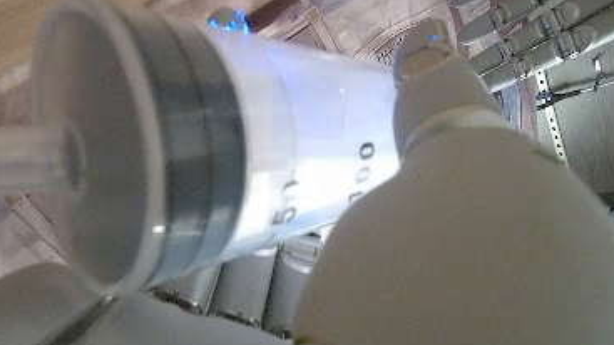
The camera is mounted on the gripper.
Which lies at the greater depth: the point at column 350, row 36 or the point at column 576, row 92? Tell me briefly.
The farther one is the point at column 576, row 92.

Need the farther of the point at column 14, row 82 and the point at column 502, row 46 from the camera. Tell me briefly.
Looks like the point at column 14, row 82.

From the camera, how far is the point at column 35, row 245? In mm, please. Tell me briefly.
474 millimeters, roughly.

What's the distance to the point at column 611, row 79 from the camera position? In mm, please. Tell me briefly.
1847 millimeters.

